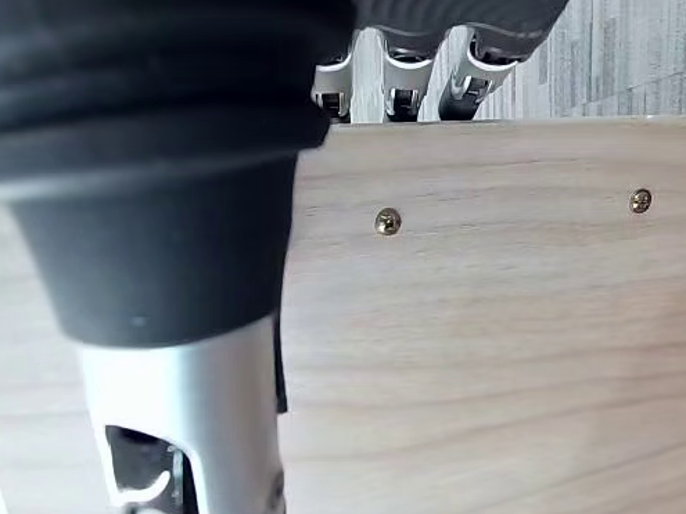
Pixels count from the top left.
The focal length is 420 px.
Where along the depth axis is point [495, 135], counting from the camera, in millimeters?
156

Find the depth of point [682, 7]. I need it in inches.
30.8

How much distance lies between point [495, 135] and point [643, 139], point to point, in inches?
2.7

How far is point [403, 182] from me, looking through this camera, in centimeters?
15.2

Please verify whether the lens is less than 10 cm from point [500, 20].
yes

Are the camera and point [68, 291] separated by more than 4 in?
no

